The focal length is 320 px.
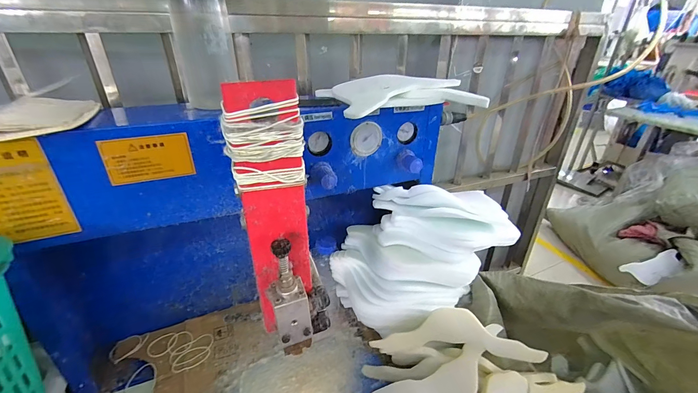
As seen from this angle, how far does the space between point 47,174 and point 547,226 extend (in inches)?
93.39

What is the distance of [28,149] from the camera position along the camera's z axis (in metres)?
0.359

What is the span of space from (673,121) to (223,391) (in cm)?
269.2

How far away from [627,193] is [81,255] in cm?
281.5

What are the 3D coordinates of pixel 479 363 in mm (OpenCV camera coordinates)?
(210, 269, 509)

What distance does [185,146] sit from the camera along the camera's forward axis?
0.424 metres

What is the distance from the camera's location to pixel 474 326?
1.700 ft

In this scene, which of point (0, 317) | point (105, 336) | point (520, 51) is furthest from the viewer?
point (520, 51)

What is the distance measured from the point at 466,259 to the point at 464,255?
0.017m

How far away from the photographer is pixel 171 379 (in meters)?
0.565

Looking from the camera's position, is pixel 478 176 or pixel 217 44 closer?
pixel 217 44

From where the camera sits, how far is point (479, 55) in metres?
0.702

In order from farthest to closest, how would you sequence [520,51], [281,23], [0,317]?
[520,51]
[281,23]
[0,317]

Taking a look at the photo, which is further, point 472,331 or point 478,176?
point 478,176

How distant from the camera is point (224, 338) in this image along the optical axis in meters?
0.638

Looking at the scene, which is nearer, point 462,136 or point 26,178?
point 26,178

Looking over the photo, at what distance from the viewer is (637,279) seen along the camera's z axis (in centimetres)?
150.7

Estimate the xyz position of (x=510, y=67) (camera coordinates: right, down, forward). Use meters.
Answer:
(0.380, -0.305, 0.745)

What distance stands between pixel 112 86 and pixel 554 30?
3.032 ft

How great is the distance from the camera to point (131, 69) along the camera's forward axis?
56.1 centimetres

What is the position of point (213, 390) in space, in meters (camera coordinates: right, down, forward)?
(-0.233, 0.335, 0.545)

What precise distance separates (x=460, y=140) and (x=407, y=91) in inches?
14.03

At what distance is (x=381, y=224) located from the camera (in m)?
0.570
